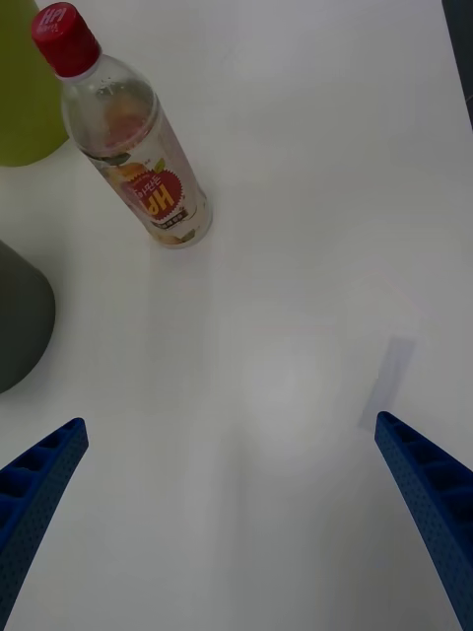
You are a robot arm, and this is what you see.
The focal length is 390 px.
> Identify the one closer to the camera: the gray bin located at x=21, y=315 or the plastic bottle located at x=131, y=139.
Pretty sure it's the plastic bottle.
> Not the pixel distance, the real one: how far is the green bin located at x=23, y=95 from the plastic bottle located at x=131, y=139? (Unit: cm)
approx 23.7 centimetres
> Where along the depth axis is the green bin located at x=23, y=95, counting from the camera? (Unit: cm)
Roughly 40.5 centimetres from the viewpoint.
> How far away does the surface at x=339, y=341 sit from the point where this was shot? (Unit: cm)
I'd say 33.4 centimetres.
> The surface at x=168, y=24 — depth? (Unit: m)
Around 0.496 metres.
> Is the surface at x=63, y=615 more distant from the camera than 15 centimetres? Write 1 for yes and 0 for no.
1
